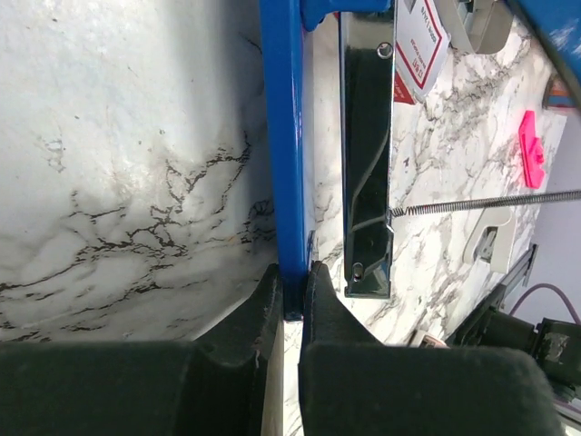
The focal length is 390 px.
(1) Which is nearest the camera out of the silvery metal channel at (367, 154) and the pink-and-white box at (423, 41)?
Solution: the silvery metal channel
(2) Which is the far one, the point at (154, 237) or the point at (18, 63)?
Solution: the point at (154, 237)
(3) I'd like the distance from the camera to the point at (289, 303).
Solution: around 10.2 cm
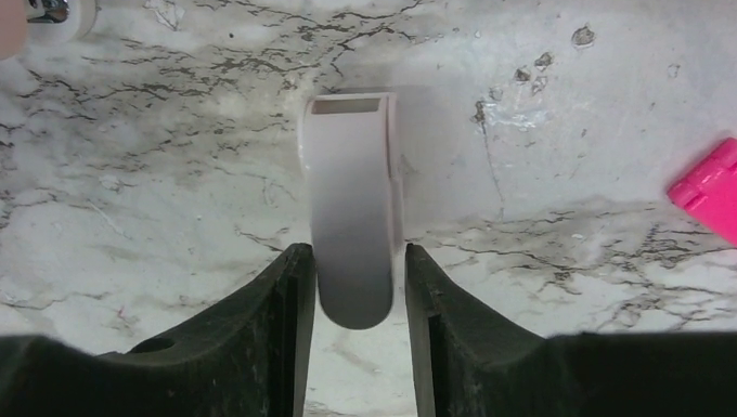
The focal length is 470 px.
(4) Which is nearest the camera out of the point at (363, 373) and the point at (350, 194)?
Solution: the point at (350, 194)
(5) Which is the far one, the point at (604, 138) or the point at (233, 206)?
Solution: the point at (233, 206)
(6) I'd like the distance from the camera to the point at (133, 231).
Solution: around 18.3 cm
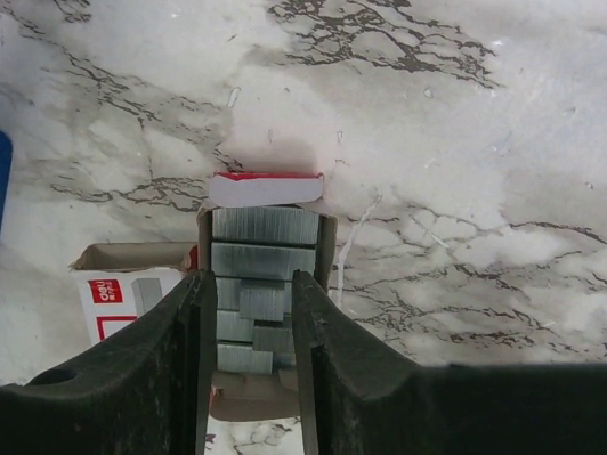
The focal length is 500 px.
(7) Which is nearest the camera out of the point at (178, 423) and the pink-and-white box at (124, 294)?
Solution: the point at (178, 423)
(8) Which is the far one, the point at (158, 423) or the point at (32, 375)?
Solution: the point at (32, 375)
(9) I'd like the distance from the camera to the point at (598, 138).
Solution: around 15.6 cm
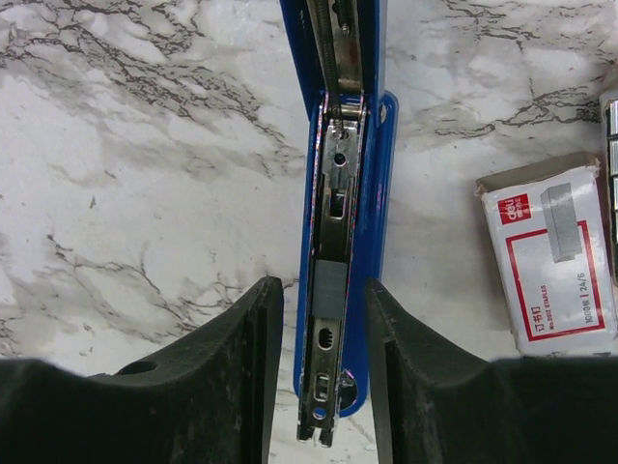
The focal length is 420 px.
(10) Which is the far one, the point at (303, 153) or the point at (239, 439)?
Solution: the point at (303, 153)
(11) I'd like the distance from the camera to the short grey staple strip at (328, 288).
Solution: around 15.6 cm
